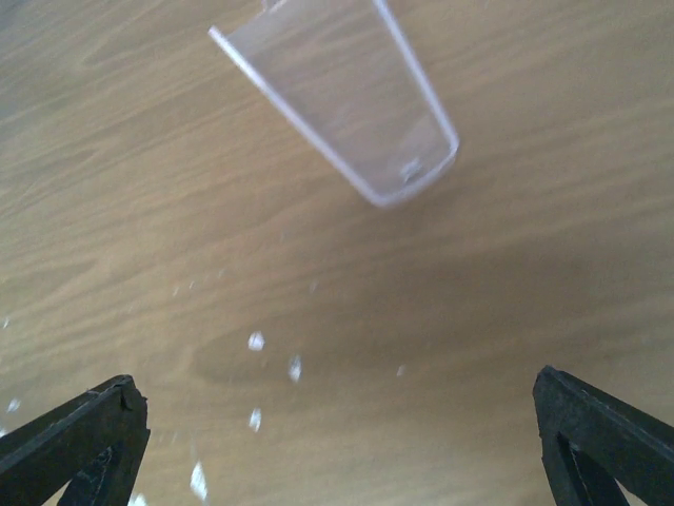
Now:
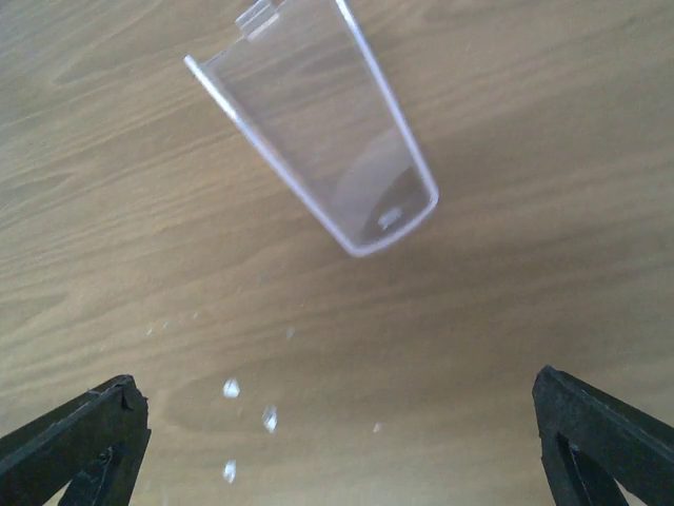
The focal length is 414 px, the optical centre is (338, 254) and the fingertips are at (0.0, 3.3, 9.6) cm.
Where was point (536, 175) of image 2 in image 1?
[554, 123]
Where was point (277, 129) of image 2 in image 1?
[299, 94]
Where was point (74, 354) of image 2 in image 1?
[102, 317]
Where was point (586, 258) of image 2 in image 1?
[605, 201]
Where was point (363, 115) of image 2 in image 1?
[382, 77]
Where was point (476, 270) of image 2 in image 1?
[496, 216]
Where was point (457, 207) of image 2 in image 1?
[476, 156]
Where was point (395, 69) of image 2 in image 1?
[415, 31]
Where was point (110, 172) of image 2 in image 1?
[135, 145]
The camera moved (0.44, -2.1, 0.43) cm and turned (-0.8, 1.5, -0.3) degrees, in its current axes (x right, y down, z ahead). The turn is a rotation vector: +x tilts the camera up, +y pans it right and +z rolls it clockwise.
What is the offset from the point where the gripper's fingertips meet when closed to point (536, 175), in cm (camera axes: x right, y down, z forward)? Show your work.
In image 1: (554, 123)
Lens distortion: small
Corrected for the turn = (554, 123) rotated by (0.8, -1.5, 0.3) degrees = (542, 119)
Disparity in y = 119 − 175 = -56 px
Pixels from centre = 119 − 254 = -135 px
Depth = (focal length × move down − pixels from centre × move ahead) / disparity = (414 × (-2.1) − (-135) × 0.43) / (-56) = (-869.4 − (-58.05)) / (-56) = -811.35 / (-56) = 14.5 cm
Right of the camera = (x − centre x) × depth / focal length = (536 − 338) × 14.5 / 414 = 6.9 cm
Down from the camera = (y − centre y) × depth / focal length = (175 − 254) × 14.5 / 414 = -2.8 cm
From the fingertips = (right, down, depth) − fingertips = (6.9, -2.8, 14.5) − (0.0, 3.3, 9.6) = (6.9, -6.1, 4.9) cm
Between the fingers? no
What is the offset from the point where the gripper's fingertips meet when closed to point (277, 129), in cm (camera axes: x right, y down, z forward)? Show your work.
In image 1: (299, 94)
Lens distortion: small
Corrected for the turn = (299, 94) rotated by (0.8, -1.5, 0.3) degrees = (289, 87)
Disparity in y = 87 − 129 = -42 px
Pixels from centre = 87 − 254 = -167 px
Depth = (focal length × move down − pixels from centre × move ahead) / disparity = (414 × (-2.1) − (-167) × 0.43) / (-42) = (-869.4 − (-71.81)) / (-42) = -797.59 / (-42) = 19.0 cm
Right of the camera = (x − centre x) × depth / focal length = (277 − 338) × 19.0 / 414 = -2.8 cm
Down from the camera = (y − centre y) × depth / focal length = (129 − 254) × 19.0 / 414 = -5.7 cm
From the fingertips = (right, down, depth) − fingertips = (-2.8, -5.7, 19.0) − (0.0, 3.3, 9.6) = (-2.8, -9.0, 9.4) cm
Between the fingers? no
